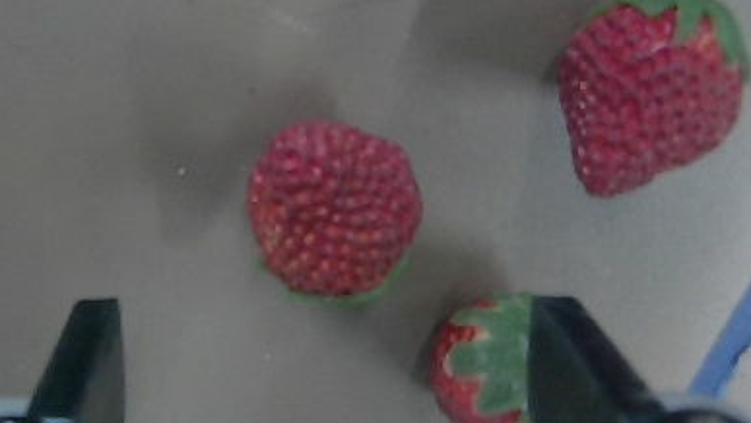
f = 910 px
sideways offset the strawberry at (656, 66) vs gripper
Right 2.1 inches.

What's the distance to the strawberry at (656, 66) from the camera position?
Around 6.0 inches.

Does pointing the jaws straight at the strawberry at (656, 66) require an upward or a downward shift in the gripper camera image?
Up.

